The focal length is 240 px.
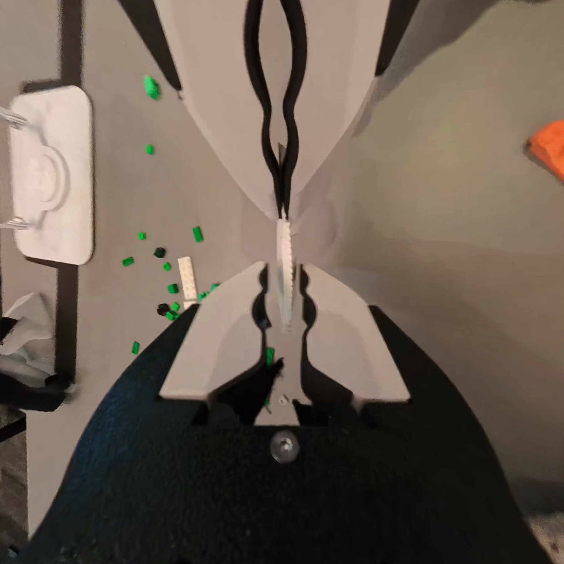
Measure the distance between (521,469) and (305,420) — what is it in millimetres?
175

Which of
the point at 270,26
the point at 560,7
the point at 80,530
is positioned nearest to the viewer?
the point at 80,530

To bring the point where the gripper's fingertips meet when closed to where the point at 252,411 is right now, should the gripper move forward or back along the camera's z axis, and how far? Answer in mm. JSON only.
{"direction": "forward", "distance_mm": 118}

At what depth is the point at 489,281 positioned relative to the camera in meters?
0.185

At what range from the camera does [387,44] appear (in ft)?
0.212

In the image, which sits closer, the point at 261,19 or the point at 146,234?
the point at 261,19

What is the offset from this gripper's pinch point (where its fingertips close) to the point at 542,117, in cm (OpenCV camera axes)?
(18.3, -10.7, 2.3)

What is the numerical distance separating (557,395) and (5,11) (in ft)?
2.525

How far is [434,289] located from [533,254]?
2.69 inches

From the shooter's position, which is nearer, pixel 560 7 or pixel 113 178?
pixel 560 7

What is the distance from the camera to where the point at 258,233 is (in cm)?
24.4

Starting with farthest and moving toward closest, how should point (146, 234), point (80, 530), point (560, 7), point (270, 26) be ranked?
point (146, 234) → point (270, 26) → point (560, 7) → point (80, 530)

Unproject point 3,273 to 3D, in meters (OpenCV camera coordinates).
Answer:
(-0.466, -0.014, 0.396)

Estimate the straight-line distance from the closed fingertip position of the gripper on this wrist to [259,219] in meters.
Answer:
0.115

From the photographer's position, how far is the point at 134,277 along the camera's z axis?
0.995ft

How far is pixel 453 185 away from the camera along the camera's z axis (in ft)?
0.615

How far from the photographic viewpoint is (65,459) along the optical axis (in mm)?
424

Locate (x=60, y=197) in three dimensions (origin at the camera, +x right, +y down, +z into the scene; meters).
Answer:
(-0.300, -0.114, 0.321)

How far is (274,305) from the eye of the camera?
246 mm

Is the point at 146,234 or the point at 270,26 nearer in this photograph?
the point at 270,26

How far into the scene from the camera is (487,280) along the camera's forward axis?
185 mm

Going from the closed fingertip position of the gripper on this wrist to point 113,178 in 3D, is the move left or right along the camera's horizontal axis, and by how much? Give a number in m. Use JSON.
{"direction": "left", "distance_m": 0.214}

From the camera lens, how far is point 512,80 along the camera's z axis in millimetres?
170

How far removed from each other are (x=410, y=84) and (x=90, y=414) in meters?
0.556

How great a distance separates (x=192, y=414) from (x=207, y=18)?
0.335 feet

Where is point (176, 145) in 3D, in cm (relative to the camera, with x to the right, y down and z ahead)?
(-11.9, -15.3, 26.6)

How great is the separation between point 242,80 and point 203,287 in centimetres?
22.6
